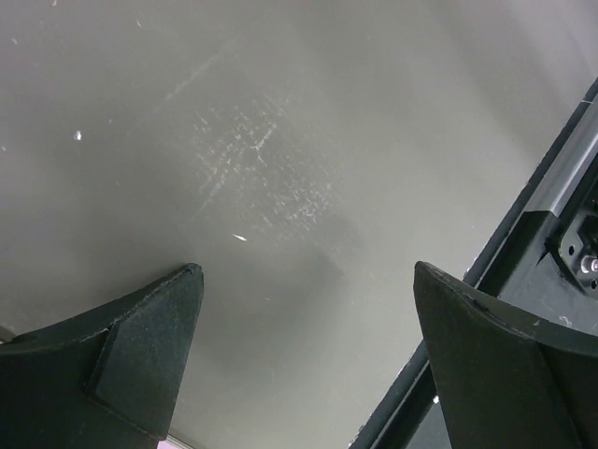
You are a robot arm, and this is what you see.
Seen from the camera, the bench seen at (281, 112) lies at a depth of 164 mm.
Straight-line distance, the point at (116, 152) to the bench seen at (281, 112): 71 mm.
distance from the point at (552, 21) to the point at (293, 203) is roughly 223 mm
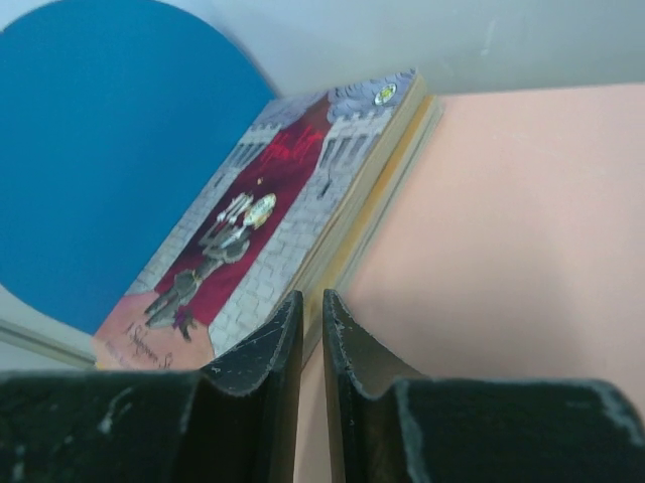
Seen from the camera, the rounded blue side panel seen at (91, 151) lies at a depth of 210 mm.
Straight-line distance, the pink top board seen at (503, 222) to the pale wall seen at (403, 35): 147 mm.
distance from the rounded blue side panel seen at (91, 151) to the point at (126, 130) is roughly 23 mm
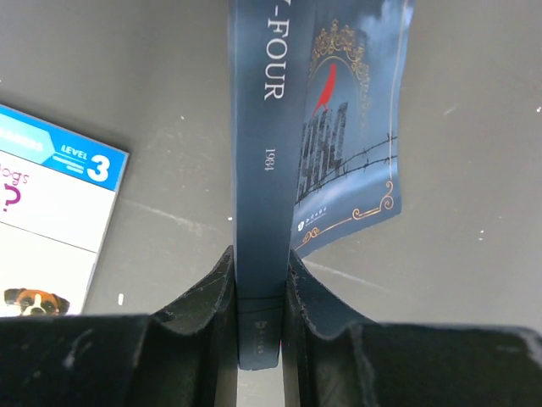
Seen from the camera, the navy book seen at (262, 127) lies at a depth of 73 mm.
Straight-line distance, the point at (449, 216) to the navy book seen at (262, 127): 192 mm.
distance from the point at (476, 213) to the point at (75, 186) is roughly 254 mm
